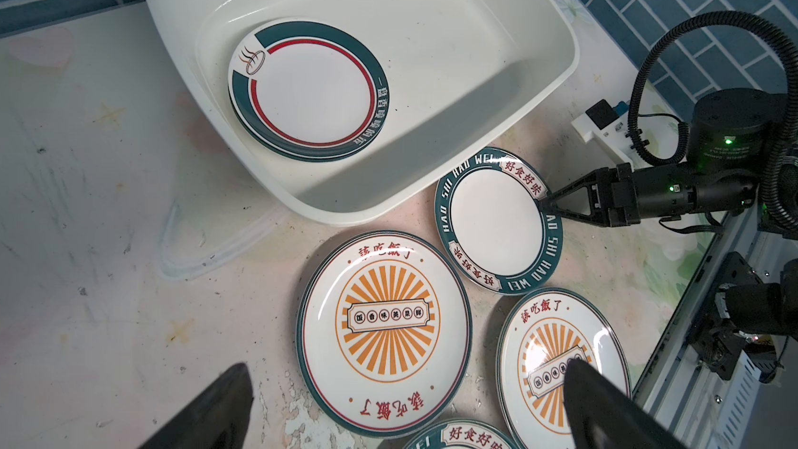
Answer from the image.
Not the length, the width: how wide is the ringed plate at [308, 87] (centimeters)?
17.5 cm
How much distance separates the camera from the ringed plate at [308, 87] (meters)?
0.371 m
